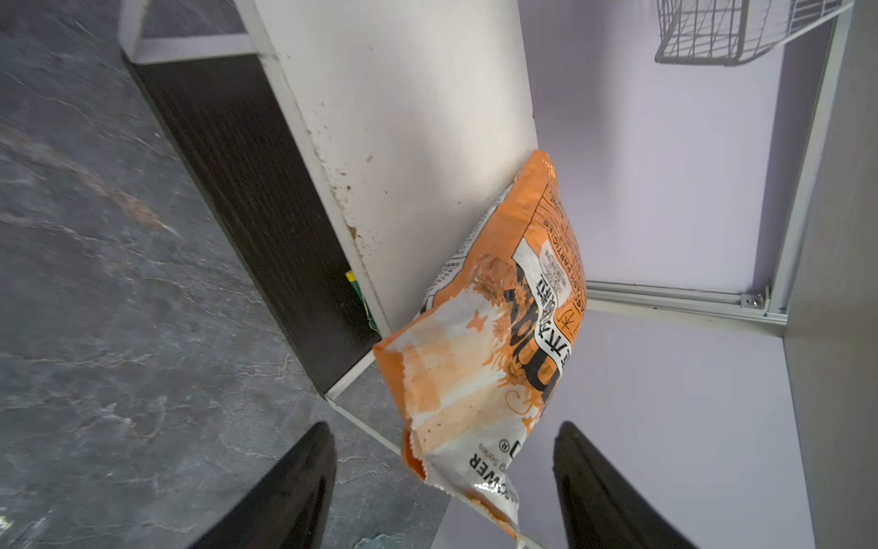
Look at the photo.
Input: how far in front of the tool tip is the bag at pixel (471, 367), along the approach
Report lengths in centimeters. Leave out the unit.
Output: 4.2
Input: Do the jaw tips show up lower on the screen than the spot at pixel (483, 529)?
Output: no
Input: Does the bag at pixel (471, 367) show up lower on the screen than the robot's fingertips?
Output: no
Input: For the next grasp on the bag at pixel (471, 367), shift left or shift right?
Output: right
